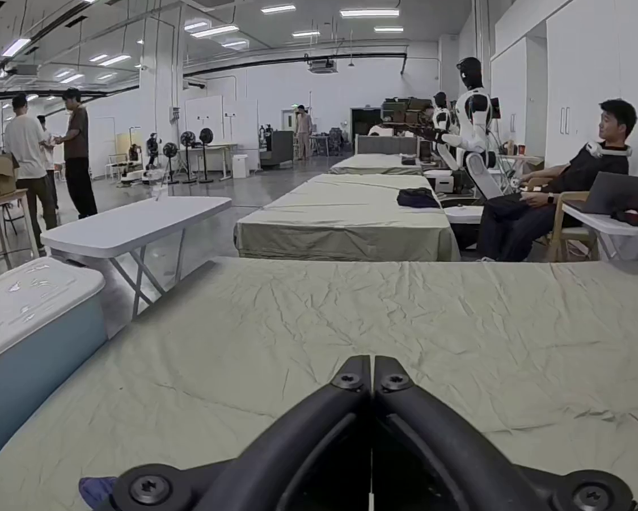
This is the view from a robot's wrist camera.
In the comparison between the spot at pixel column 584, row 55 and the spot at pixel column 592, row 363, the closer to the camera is the spot at pixel column 592, row 363.
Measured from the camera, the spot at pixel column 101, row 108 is 7.00 m away.
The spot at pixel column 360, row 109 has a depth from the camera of 7.15 m.
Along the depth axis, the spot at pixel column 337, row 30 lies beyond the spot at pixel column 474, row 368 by 6.05 m.
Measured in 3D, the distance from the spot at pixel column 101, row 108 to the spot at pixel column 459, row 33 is 9.83 m.
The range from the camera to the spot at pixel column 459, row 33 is 6.47 m.
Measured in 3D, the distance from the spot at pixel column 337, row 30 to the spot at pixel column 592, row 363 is 8.42 m.
